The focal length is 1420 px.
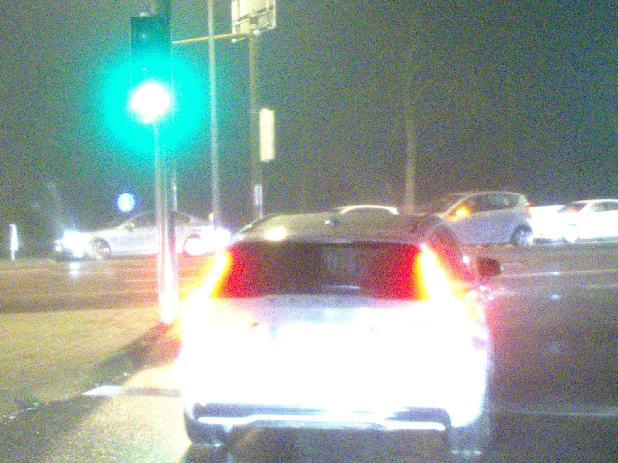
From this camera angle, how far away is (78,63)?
2390 inches

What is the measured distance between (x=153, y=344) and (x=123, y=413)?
11.6 ft

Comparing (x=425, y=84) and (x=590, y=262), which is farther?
(x=425, y=84)

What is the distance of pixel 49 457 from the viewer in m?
8.65

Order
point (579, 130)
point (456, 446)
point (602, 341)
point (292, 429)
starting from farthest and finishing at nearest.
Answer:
1. point (579, 130)
2. point (602, 341)
3. point (456, 446)
4. point (292, 429)

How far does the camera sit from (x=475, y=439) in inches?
303

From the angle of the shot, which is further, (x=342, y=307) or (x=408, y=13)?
(x=408, y=13)

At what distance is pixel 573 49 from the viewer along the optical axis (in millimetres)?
67985

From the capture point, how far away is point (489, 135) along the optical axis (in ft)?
214

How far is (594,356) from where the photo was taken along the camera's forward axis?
13.7 metres

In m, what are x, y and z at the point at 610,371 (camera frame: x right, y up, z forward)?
(2.64, -1.22, 12.51)

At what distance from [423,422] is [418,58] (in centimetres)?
4545

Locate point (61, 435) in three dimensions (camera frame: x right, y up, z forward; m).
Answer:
(-1.63, -1.33, 9.31)

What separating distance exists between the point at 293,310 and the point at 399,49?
47.0 metres

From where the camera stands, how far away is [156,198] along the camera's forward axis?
5136 cm

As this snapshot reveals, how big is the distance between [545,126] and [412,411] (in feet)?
189

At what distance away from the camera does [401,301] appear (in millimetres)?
7673

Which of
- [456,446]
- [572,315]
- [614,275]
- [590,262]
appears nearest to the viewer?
[456,446]

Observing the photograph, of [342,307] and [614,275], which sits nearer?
[342,307]

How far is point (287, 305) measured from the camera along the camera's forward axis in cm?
777

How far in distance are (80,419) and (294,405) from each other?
2907 mm

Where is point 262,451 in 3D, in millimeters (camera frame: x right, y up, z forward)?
(-254, -1198, 7782)

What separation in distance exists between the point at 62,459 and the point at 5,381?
282 cm
